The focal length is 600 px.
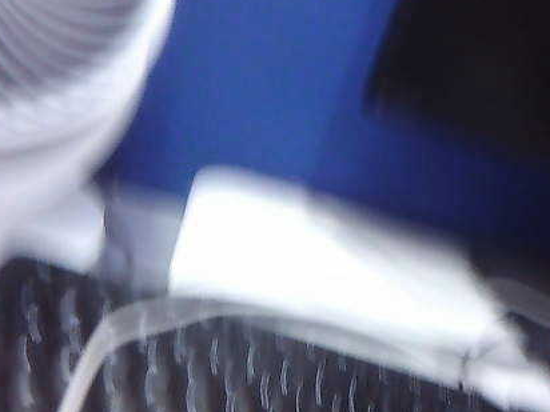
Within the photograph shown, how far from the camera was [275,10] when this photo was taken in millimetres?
540

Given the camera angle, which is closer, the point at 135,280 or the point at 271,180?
the point at 135,280

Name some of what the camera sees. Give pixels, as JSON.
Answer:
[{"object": "cord", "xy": [79, 395]}]

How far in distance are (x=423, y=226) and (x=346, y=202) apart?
86 millimetres

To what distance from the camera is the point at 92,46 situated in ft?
1.097

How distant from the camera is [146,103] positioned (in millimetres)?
583

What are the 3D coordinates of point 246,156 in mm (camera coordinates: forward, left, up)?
(600, 28, 49)

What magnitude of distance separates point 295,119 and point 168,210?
0.522ft

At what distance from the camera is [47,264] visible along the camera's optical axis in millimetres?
356

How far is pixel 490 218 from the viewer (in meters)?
0.612

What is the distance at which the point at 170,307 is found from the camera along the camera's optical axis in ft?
1.152

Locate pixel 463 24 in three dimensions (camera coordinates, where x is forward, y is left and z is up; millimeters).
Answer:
(394, -126, 122)

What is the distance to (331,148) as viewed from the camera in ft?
1.940

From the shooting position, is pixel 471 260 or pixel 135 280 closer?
pixel 135 280

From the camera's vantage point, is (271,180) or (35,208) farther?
(271,180)

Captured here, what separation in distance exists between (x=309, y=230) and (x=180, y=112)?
0.547 feet

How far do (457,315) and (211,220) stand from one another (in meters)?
0.217

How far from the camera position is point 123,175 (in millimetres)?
615
